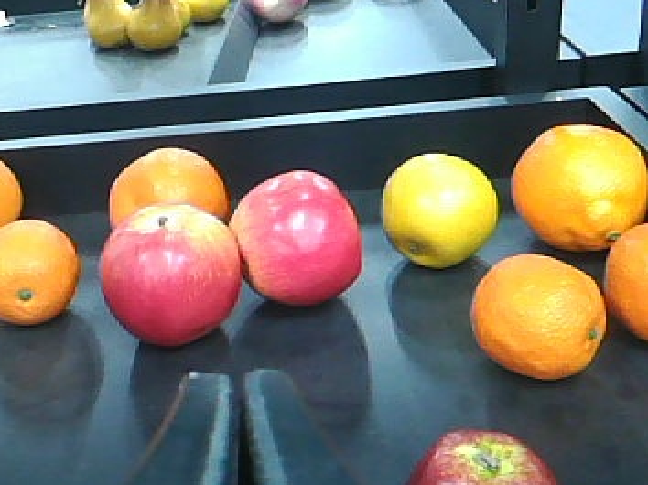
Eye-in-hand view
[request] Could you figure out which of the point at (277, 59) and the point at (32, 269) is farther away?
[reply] the point at (277, 59)
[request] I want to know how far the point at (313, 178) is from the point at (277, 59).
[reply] 57.7 centimetres
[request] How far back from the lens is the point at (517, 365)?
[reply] 53.9 centimetres
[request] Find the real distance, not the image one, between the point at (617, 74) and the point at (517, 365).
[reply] 43.7 centimetres
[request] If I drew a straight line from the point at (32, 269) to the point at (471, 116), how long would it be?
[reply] 39.4 centimetres
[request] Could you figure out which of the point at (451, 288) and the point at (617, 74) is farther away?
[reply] the point at (617, 74)
